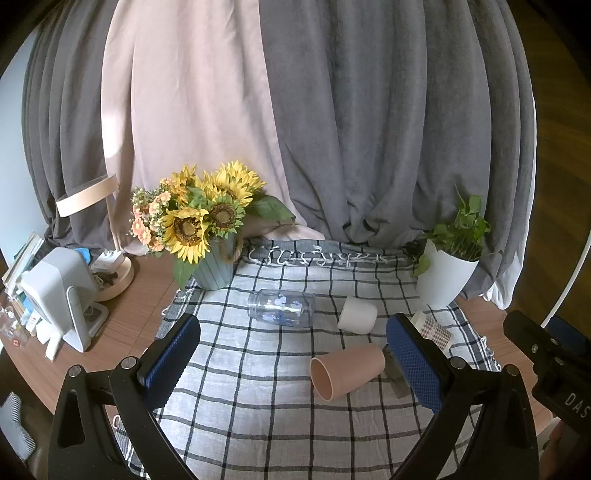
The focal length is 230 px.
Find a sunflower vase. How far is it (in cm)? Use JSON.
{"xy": [214, 266], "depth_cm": 45.3}
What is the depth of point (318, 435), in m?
0.246
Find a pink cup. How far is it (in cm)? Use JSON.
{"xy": [347, 371], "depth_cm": 28.0}
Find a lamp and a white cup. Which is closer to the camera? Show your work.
Lamp: pixel (127, 280), depth ≈ 47.7 cm
White cup: pixel (357, 315), depth ≈ 38.4 cm
Compare the depths: 38.4 < 47.7
Closer: white cup
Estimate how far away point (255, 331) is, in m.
0.410
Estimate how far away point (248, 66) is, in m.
0.389
